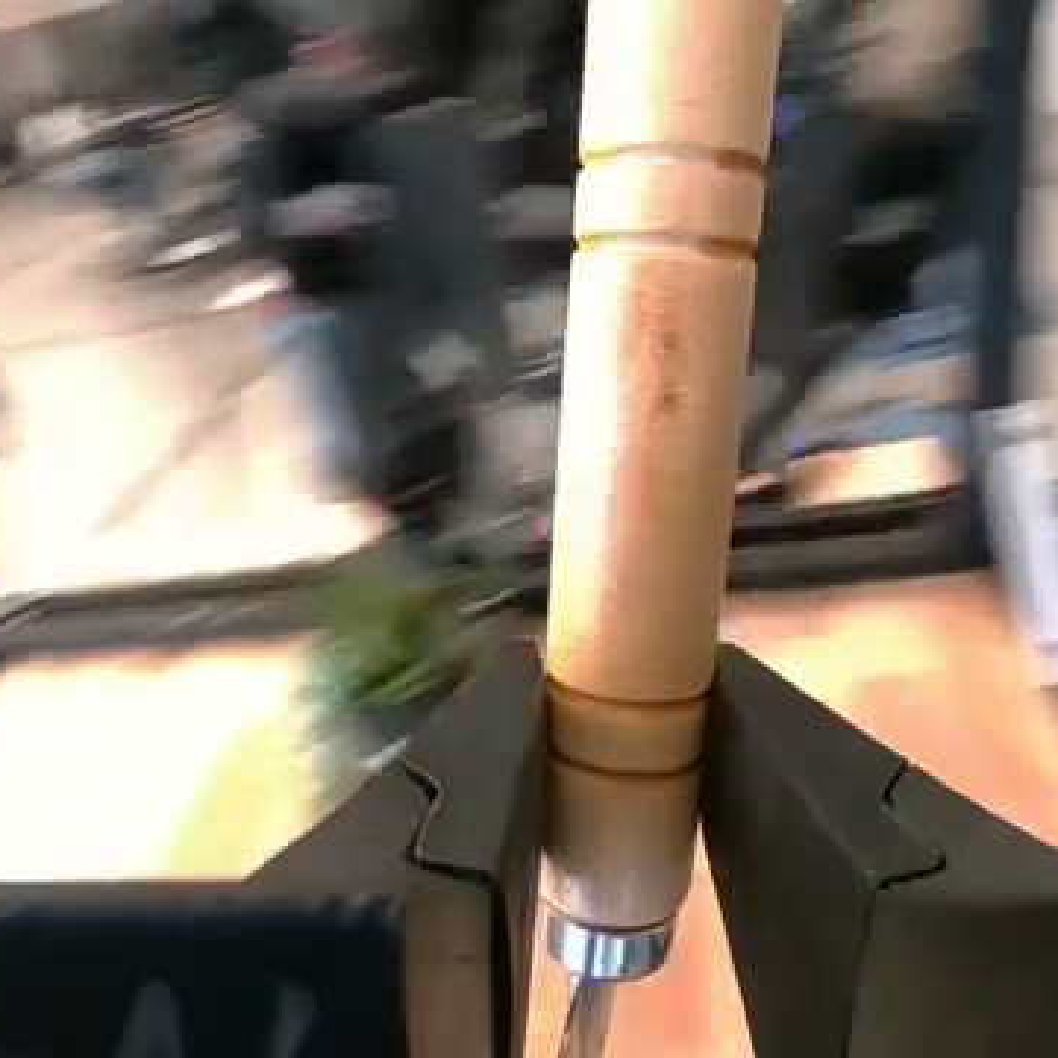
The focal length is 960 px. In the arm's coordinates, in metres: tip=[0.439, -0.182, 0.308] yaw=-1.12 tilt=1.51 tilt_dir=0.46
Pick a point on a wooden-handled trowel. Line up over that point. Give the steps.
Wooden-handled trowel: at (656, 383)
Spot straight below the gripper: (617, 703)
Offset right in the image ≈ 0.006 m
Offset up in the image ≈ -0.005 m (measured in the arm's xy plane; from this camera angle, the point appears above the landing spot)
Image right, in the arm's axes = (cos(yaw), sin(yaw)) = (cos(-1.12), sin(-1.12)) = (0.436, -0.900)
Image up, in the arm's axes = (-sin(yaw), cos(yaw)) = (0.900, 0.436)
Move = offset right * image right + offset up * image up = 0.006 * (0.436, -0.900) + (-0.005) * (0.900, 0.436) = (-0.002, -0.008) m
New position = tip + move = (0.439, -0.182) + (-0.002, -0.008) = (0.437, -0.190) m
Distance to move = sqrt((-0.002)^2 + (-0.008)^2) = 0.008 m
Already lined up (within 0.02 m)? 0.008 < 0.02, so yes
